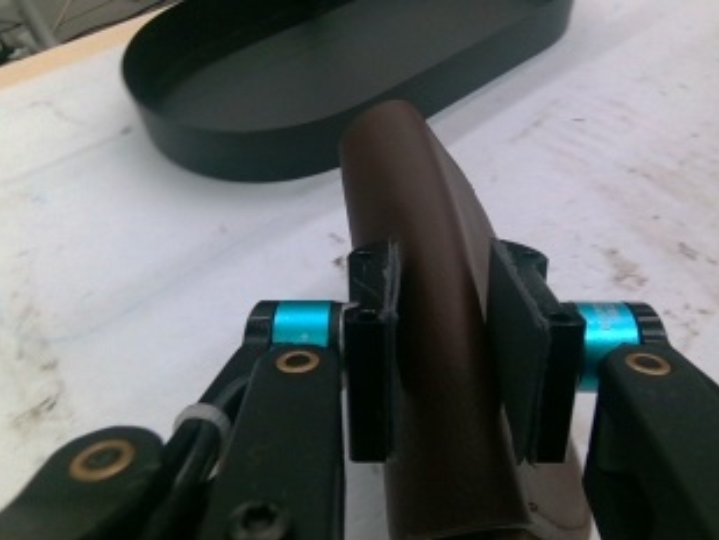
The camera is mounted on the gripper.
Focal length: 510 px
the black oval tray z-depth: 29 cm
